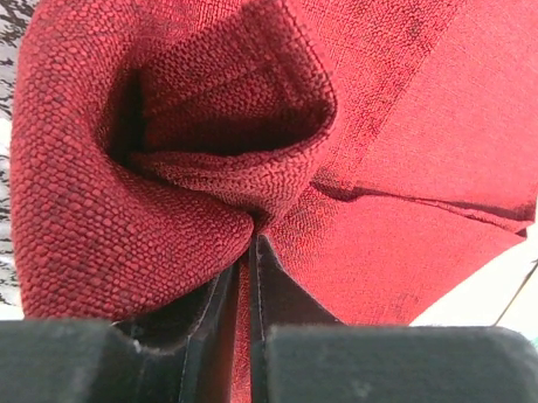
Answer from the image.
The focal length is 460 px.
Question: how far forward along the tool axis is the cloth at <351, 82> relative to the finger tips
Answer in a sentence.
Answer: Only counting the approach direction, the cloth at <351, 82> is forward of the fingertip plane by 0.040 metres.

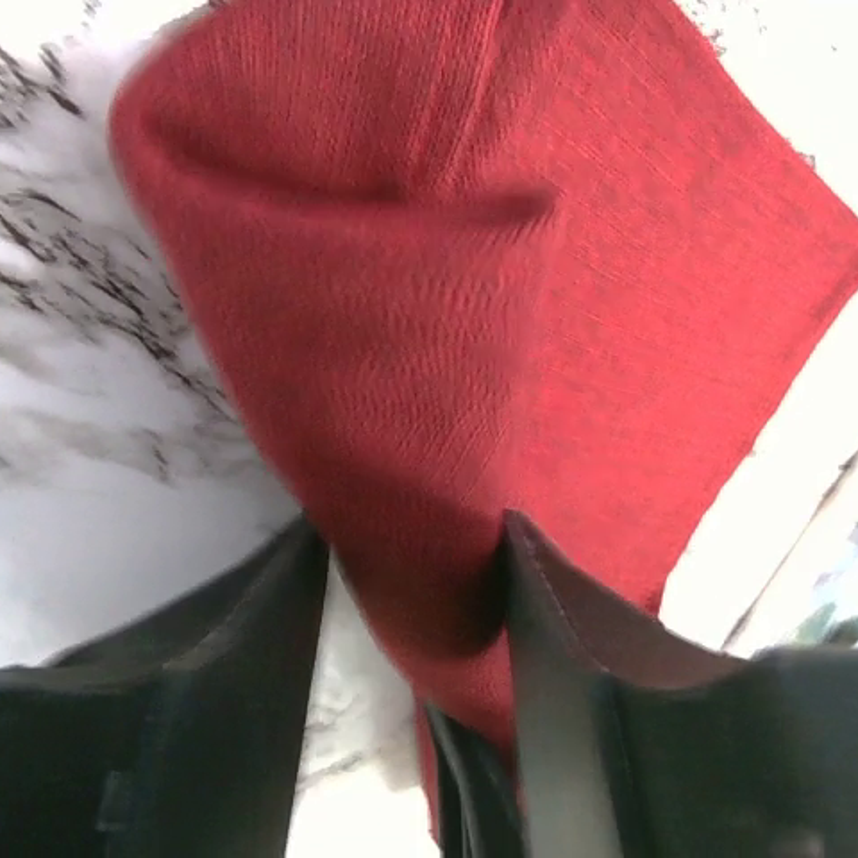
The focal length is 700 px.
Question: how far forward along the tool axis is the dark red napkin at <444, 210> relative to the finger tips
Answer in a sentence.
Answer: Only counting the approach direction, the dark red napkin at <444, 210> is forward of the fingertip plane by 0.028 metres.

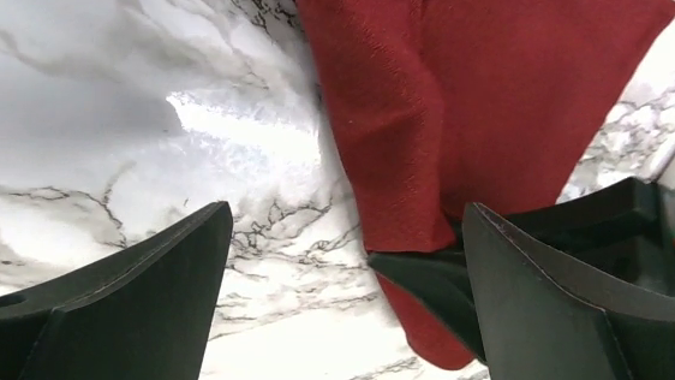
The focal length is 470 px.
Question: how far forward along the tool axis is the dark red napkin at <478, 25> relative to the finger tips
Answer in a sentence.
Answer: Only counting the approach direction, the dark red napkin at <478, 25> is forward of the fingertip plane by 0.102 metres.

